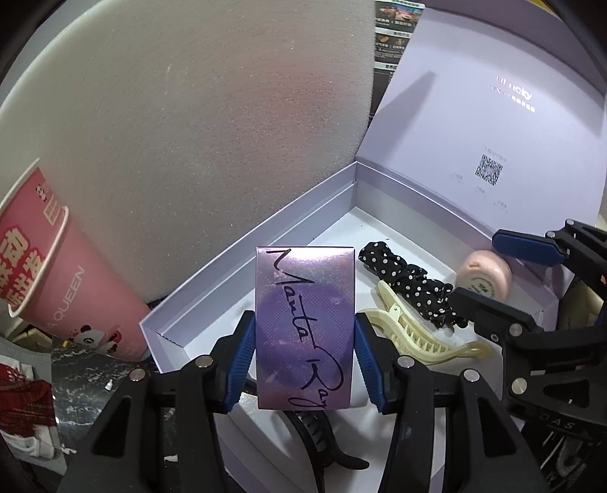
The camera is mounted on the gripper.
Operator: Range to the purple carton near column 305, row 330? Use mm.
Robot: 110
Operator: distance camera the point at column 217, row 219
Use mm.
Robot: 170
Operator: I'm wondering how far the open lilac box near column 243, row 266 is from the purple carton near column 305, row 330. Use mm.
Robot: 81
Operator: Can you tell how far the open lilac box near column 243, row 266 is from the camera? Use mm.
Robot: 170
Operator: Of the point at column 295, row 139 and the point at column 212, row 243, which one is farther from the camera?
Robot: point at column 212, row 243
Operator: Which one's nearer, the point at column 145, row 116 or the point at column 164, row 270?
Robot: point at column 145, row 116
